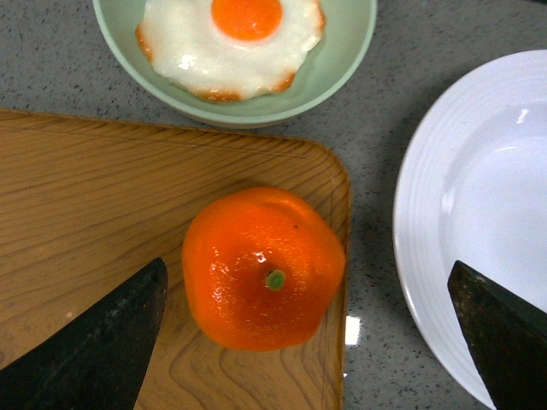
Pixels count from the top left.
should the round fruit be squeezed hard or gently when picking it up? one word gently
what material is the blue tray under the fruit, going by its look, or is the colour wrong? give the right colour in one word brown
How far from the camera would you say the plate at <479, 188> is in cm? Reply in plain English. About 22.2 cm from the camera.
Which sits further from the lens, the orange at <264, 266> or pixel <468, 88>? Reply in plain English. Pixel <468, 88>, I'd say.
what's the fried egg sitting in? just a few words a light green bowl
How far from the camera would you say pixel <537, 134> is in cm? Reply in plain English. About 22.4 cm from the camera.
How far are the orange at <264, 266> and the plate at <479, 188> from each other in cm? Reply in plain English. That's roughly 16.8 cm.
